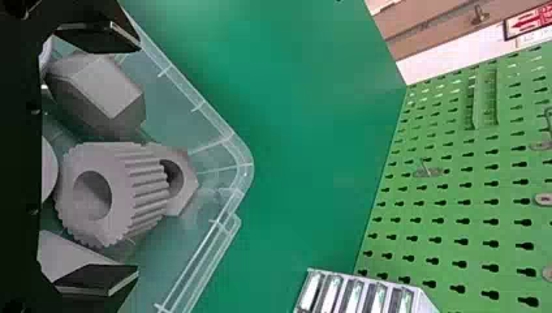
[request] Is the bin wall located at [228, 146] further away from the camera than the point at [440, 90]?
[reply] No
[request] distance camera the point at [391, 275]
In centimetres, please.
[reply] Roughly 62.0 cm
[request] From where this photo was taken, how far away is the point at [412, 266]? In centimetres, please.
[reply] Roughly 60.5 cm
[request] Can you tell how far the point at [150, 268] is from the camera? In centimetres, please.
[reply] Roughly 30.7 cm
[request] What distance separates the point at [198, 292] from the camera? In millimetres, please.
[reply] Roughly 276 mm
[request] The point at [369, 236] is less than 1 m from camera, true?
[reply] Yes
